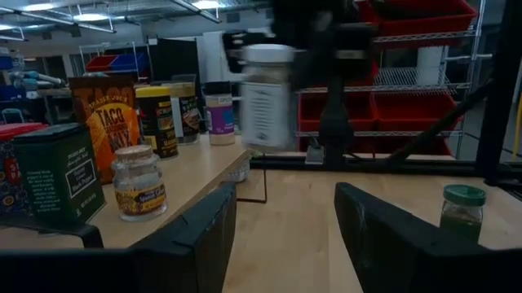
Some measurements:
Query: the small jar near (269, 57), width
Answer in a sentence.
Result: A gripper closing on the small jar near (269, 57) needs an opening of about 0.046 m.
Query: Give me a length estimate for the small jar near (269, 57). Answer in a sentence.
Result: At full length, the small jar near (269, 57) measures close to 0.104 m.
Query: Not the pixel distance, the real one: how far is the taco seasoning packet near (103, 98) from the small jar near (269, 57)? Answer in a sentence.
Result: The taco seasoning packet near (103, 98) and the small jar near (269, 57) sit about 0.178 m from each other.
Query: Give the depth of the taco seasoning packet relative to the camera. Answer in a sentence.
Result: The taco seasoning packet lies at roughly 0.275 m from the camera.
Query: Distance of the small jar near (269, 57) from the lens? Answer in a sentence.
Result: The camera is separated from the small jar near (269, 57) by 0.248 m.
